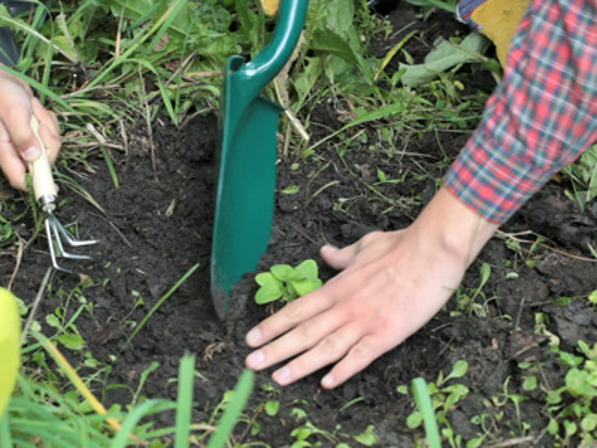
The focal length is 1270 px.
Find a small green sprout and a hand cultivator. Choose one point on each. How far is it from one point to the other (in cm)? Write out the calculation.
Small green sprout: at (287, 282), depth ≈ 102.3 cm
Hand cultivator: at (49, 206), depth ≈ 104.3 cm
Difference in the image plane ≈ 20.4 cm
Depth difference = 104.3 − 102.3 = 2.0 cm
Total distance = √(difference in the image plane² + depth difference²) = √(20.4² + 2.0²) = 20.5 cm
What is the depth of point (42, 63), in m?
1.18
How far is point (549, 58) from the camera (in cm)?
91.7
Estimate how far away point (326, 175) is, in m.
1.14
